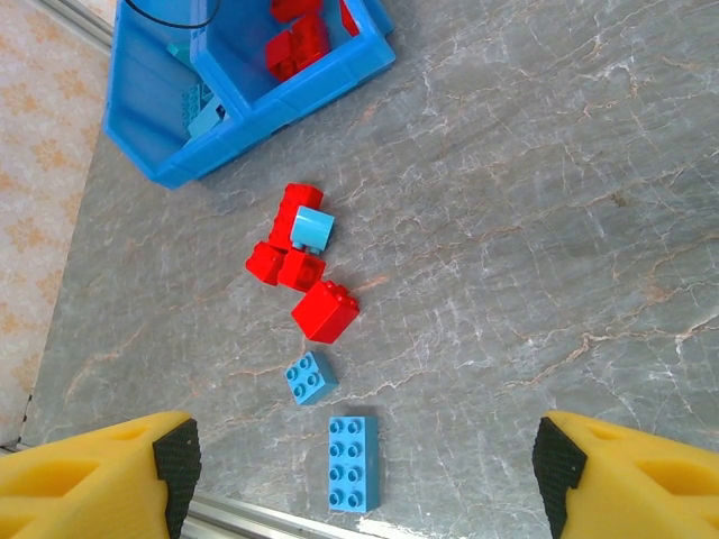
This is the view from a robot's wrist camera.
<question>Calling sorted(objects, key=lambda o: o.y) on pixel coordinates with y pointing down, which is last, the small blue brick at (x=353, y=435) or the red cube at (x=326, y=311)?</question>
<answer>the small blue brick</answer>
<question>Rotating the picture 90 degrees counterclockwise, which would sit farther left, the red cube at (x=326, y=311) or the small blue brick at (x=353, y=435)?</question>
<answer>the red cube</answer>
